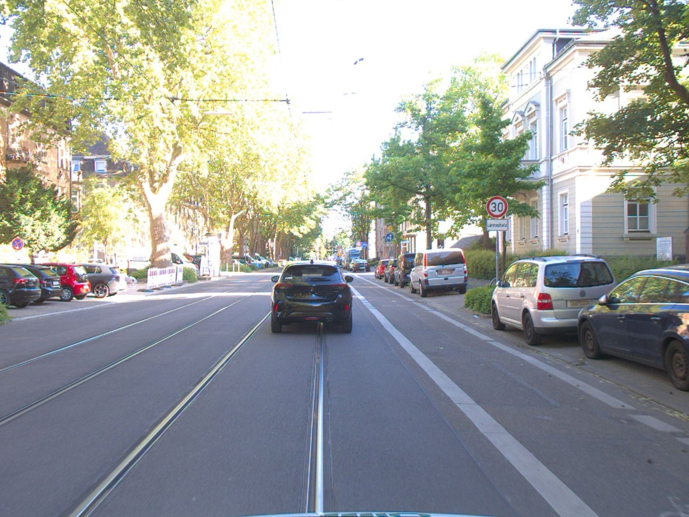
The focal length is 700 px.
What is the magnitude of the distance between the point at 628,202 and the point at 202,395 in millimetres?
25938

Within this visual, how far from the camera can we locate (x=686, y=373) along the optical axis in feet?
29.2

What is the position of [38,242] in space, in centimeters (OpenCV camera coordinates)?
(-1974, -100, 4479)

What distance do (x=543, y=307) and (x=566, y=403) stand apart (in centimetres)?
550

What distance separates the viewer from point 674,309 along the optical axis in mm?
8960

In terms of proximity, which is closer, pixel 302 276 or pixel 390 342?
pixel 390 342

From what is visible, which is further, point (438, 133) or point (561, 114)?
point (438, 133)

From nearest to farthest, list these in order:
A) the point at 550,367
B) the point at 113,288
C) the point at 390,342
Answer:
the point at 550,367, the point at 390,342, the point at 113,288

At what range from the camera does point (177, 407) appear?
24.0 feet

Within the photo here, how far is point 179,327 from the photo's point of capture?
628 inches

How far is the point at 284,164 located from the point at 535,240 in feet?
137

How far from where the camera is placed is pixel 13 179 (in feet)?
150

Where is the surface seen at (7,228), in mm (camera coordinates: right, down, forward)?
(-21695, -1795, 44535)

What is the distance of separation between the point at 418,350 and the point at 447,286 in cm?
1665

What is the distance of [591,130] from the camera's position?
77.9 ft

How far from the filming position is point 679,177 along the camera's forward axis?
84.1 ft

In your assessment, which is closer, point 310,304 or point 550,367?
point 550,367

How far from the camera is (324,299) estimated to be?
13.6 metres

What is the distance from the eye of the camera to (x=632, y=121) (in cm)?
2178

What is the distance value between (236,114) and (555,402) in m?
37.1

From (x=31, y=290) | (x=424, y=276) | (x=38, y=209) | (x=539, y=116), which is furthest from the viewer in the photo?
(x=38, y=209)

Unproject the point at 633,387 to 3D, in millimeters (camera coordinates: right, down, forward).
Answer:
(3816, 1619, 9216)

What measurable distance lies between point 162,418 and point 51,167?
55.9 meters
